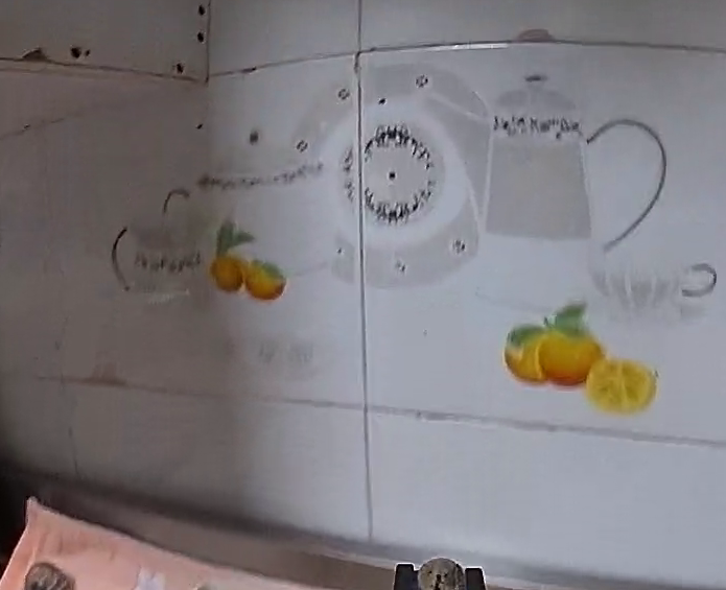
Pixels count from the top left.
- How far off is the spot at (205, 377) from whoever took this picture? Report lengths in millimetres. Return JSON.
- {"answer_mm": 510}
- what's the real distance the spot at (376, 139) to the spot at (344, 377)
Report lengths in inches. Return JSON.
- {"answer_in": 7}
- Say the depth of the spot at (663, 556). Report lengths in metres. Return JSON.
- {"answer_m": 0.38}
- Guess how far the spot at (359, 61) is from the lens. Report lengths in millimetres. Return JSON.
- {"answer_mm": 418}
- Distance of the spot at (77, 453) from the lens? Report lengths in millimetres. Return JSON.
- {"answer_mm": 596}
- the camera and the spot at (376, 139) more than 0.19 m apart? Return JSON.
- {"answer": true}
